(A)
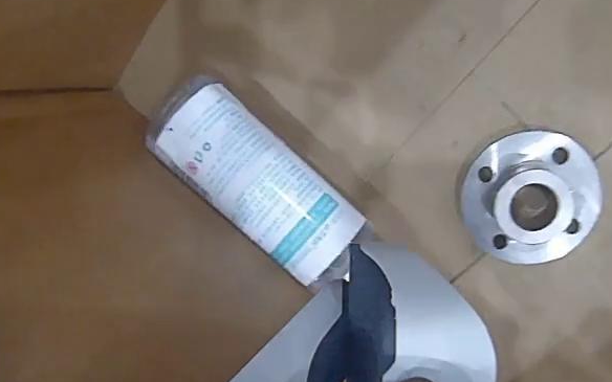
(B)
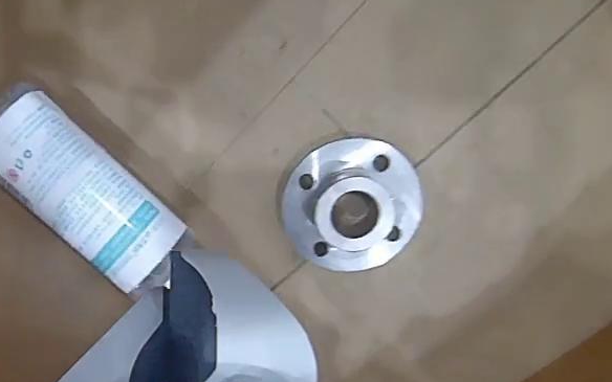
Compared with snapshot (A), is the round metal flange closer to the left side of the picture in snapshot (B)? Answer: Yes
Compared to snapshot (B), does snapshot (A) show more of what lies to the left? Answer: Yes
